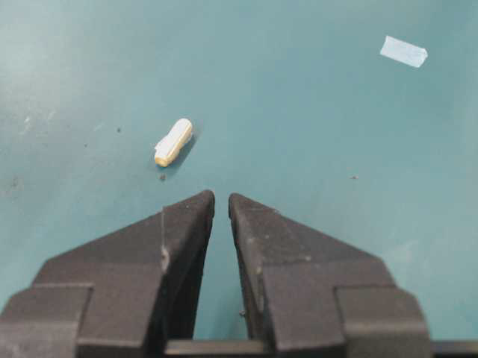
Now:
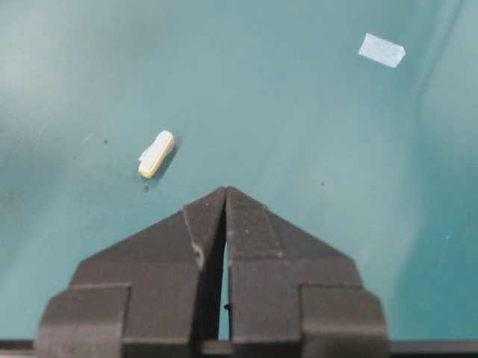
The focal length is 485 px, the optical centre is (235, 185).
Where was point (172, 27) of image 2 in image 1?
[188, 27]
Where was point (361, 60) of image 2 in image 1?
[382, 60]
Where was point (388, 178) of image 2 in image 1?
[424, 172]
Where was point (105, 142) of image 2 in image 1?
[118, 130]
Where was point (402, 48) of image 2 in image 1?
[424, 49]
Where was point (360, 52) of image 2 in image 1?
[381, 52]
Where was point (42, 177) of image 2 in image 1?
[48, 164]
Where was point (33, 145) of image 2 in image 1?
[40, 133]
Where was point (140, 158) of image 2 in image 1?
[156, 146]
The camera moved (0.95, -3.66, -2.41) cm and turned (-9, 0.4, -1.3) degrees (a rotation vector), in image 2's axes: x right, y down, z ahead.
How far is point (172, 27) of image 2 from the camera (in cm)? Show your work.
Match in image 1: (188, 27)
Lens distortion: small
Corrected for the turn = (188, 27) rotated by (9, -0.4, 1.3) degrees = (186, -64)
Disparity in y = -64 - 27 = -91 px
Pixels from centre = -64 - 185 = -249 px
Depth = (focal length × move down - pixels from centre × move ahead) / disparity = (485 × (-3.66) - (-249) × (-2.41)) / (-91) = (-1775.1 - 600.09) / (-91) = -2375.19 / (-91) = 26.1 cm
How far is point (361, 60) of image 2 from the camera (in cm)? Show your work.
Match in image 1: (382, 60)
Lens distortion: small
Corrected for the turn = (382, 60) rotated by (9, -0.4, 1.3) degrees = (390, -21)
Disparity in y = -21 - 60 = -81 px
Pixels from centre = -21 - 185 = -206 px
Depth = (focal length × move down - pixels from centre × move ahead) / disparity = (485 × (-3.66) - (-206) × (-2.41)) / (-81) = (-1775.1 - 496.46) / (-81) = -2271.56 / (-81) = 28.0 cm
